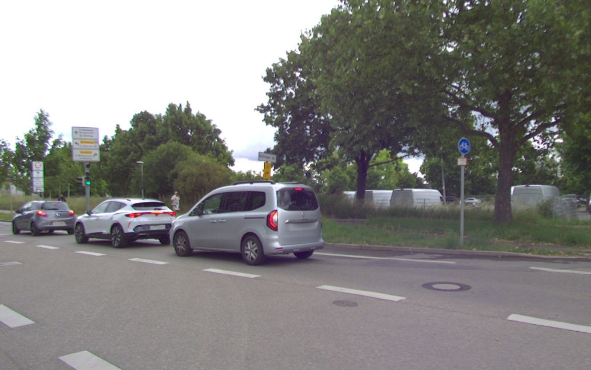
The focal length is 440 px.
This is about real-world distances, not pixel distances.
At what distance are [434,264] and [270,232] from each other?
12.0ft

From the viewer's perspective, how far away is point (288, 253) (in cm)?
955

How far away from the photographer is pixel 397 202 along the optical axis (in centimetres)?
2971

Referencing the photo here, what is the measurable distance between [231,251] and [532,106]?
56.9 ft

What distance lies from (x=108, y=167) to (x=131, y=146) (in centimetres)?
531

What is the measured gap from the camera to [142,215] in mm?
13977

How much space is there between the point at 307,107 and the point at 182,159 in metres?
13.9

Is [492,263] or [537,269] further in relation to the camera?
[492,263]

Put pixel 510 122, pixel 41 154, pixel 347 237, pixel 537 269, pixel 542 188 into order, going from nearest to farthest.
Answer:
pixel 537 269 → pixel 347 237 → pixel 510 122 → pixel 542 188 → pixel 41 154

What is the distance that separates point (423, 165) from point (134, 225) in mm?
47527

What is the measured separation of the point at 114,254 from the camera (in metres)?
13.2

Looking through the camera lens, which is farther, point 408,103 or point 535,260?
point 408,103

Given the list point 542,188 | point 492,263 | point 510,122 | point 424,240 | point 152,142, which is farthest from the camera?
point 152,142

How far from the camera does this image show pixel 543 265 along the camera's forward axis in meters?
9.01

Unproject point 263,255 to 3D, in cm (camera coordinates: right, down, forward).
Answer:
(-66, 145, 951)

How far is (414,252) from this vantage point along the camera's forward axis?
38.4ft

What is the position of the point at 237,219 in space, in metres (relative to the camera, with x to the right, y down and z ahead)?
(-1.29, 0.76, 10.12)

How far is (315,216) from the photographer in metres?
10.2

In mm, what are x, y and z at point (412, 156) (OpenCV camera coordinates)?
(8143, -1960, 30348)

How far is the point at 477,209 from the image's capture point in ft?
78.3

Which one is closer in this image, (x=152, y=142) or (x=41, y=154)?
(x=41, y=154)

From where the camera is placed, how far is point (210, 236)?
35.3ft

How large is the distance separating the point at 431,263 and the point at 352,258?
2116 millimetres
